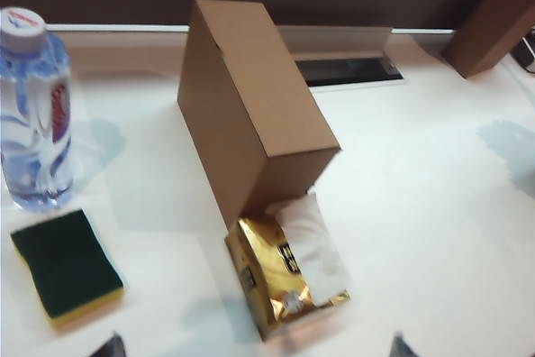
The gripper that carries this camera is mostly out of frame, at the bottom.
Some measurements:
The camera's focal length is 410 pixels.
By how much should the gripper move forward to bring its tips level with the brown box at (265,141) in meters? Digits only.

0.31

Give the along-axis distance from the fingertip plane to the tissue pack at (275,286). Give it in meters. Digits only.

0.28

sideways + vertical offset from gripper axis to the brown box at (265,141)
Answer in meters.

0.02 left and 0.08 down

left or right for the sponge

left

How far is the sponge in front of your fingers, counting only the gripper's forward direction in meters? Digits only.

0.25

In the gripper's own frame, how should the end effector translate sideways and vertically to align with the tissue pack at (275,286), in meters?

0.02 left and 0.23 down

